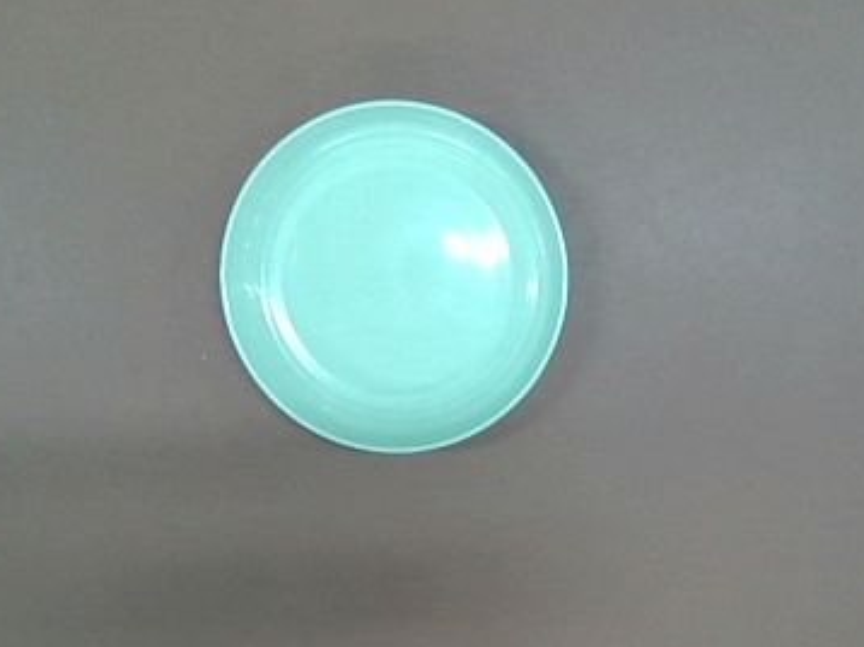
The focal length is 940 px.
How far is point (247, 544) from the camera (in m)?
0.577
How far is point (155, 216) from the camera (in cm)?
55.1
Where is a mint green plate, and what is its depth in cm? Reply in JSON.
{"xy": [394, 266], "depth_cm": 54.9}
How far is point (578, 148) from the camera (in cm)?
54.1
